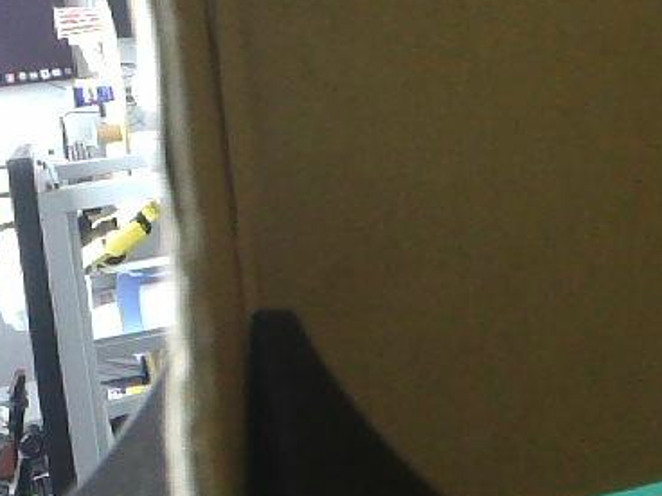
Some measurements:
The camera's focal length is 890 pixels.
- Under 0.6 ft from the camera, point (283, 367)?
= Yes.
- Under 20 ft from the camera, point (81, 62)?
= Yes.
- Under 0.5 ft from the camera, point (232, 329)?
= Yes.
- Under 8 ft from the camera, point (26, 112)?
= No.
